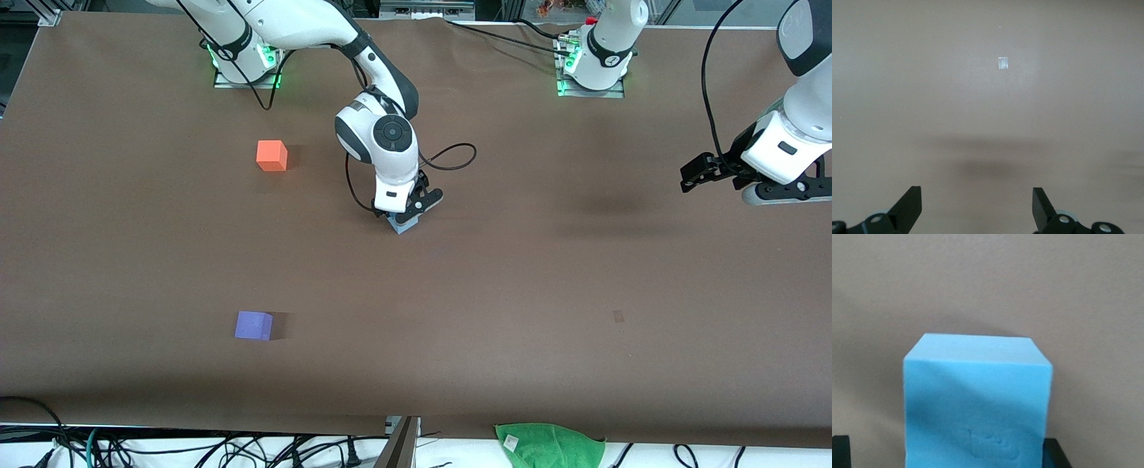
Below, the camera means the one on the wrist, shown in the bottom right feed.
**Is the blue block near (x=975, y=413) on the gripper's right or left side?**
Right, that's it.

